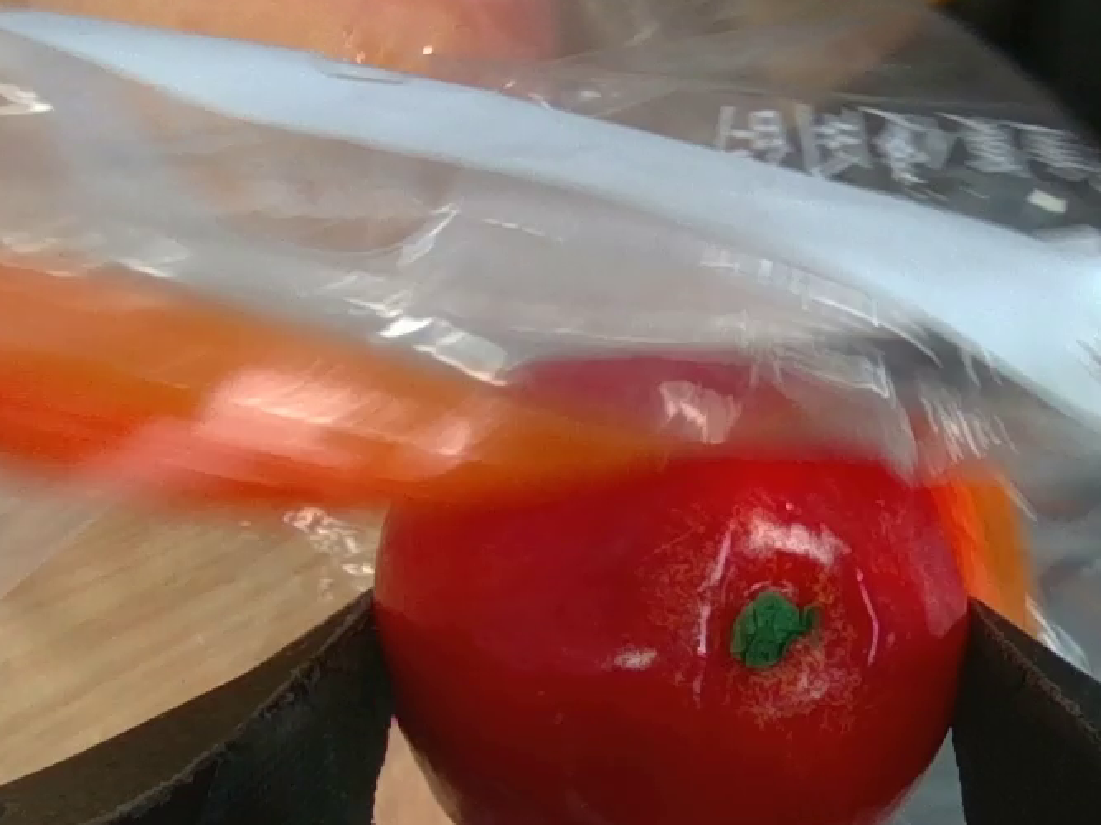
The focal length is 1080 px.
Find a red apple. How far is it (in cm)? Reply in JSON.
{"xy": [604, 748], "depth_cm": 11.5}
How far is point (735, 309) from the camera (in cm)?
13.0
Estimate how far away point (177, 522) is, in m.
0.203
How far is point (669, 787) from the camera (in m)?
0.115
